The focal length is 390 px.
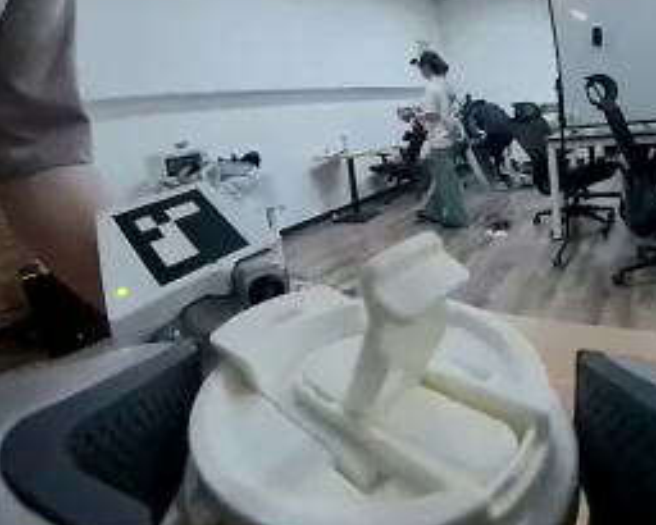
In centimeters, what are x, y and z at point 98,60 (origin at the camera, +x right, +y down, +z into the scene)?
(-172.2, -137.2, 240.3)

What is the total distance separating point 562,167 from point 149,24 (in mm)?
3384

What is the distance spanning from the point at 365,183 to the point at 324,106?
3.825 ft

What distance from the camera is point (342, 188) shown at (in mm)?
4562

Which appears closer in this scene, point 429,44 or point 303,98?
point 303,98

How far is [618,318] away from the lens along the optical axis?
1.527 m

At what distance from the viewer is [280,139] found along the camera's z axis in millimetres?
3795

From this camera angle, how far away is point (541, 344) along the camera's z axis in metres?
0.380

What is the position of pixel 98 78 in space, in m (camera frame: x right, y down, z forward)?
(-1.710, -1.244, 2.438)

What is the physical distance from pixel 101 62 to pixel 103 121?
0.432 m

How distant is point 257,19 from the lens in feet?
10.667

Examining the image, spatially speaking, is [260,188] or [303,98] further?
[303,98]

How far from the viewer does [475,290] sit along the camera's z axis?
2176mm

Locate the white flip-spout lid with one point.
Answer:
(380, 426)

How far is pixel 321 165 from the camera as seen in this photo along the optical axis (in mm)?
4248

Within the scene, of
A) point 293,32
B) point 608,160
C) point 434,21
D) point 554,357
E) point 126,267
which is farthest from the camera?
point 434,21

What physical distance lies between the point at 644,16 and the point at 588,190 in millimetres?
1414

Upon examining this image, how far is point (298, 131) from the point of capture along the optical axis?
3939 millimetres
